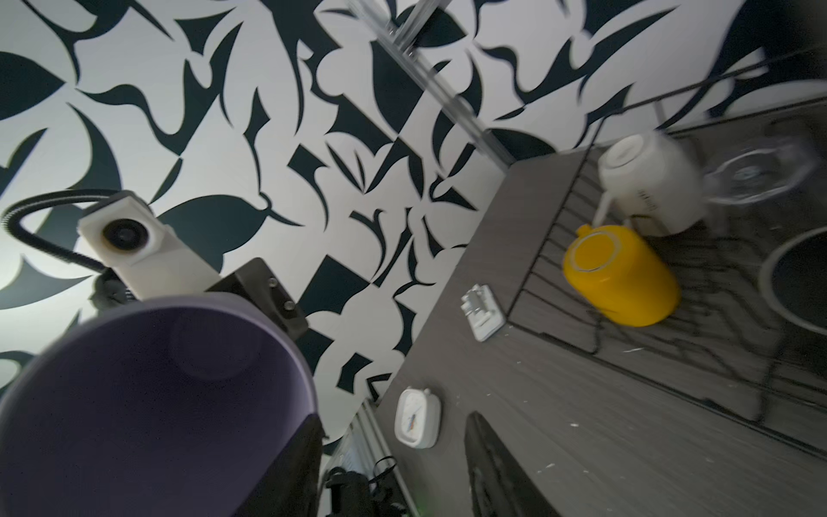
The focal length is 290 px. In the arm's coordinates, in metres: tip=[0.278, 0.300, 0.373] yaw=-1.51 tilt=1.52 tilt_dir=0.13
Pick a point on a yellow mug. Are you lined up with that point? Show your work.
Yellow mug: pixel (621, 277)
Going straight down, the gripper lands: below the picture
Error right in the picture ≈ 0.091 m
Error up in the picture ≈ 0.193 m
Picture right, in the arm's axes = (cos(yaw), sin(yaw)) = (cos(-1.51), sin(-1.51)) = (0.061, -0.998)
Picture up, in the arm's axes = (-sin(yaw), cos(yaw)) = (0.998, 0.061)
Move = error right * picture right + error up * picture up = 0.091 * (0.061, -0.998) + 0.193 * (0.998, 0.061) = (0.198, -0.079) m
Target = tip + move = (0.278, 0.300) + (0.198, -0.079) = (0.476, 0.221) m
Length of the move = sqrt(0.198^2 + (-0.079)^2) = 0.213 m
Lined up (within 0.02 m)? 0.213 >= 0.02, so no
